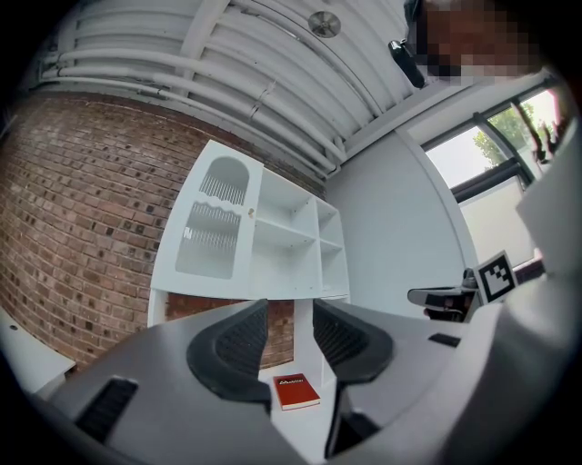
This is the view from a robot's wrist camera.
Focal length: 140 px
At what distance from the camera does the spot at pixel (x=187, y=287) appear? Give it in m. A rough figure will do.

It's 0.33 metres away.

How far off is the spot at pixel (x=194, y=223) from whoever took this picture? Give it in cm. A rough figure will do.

I'd estimate 40 centimetres.

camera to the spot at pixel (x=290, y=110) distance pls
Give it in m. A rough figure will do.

The spot at pixel (x=290, y=110) sits about 0.89 metres away.

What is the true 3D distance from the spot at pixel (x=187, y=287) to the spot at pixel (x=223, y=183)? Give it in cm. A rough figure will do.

Approximately 41 centimetres.

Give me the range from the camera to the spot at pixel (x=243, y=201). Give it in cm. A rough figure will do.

Approximately 55 centimetres.

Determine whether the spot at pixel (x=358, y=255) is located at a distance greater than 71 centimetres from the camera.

yes

